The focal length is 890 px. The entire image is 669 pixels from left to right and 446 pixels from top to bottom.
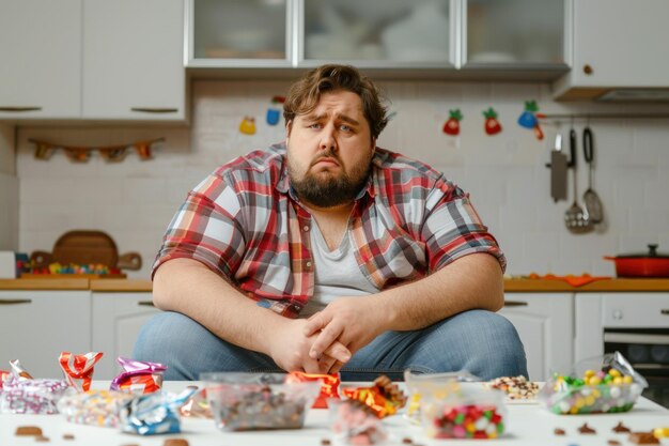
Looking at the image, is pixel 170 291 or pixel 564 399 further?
pixel 170 291

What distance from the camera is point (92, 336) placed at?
3264mm

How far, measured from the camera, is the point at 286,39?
3.55m

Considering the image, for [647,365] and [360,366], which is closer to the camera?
[360,366]

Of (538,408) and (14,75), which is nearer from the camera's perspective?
(538,408)

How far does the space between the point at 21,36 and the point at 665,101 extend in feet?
8.82

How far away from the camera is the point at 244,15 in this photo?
11.8 feet

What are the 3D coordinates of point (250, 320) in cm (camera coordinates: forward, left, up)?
(181, 17, -20)

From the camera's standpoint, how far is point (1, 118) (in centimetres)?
353

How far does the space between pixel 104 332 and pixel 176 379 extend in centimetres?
149

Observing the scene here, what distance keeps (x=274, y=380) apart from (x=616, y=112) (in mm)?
2998

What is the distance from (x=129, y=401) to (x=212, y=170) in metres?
2.67

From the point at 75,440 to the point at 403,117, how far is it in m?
2.85

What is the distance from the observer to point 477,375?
5.97ft

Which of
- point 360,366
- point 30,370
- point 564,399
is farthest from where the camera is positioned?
point 30,370

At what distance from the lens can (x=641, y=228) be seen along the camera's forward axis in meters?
3.82

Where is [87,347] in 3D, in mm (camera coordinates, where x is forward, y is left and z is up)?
(3268, 910, -456)

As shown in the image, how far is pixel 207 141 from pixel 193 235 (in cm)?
176

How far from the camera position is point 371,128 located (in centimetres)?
235

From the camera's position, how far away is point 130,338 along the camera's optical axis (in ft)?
10.7

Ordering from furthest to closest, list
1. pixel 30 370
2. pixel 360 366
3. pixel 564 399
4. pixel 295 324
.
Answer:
pixel 30 370 → pixel 360 366 → pixel 295 324 → pixel 564 399

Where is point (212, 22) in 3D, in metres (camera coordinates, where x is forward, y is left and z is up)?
(3.58, 0.49, 0.81)

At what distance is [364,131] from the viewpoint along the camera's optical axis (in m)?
2.29
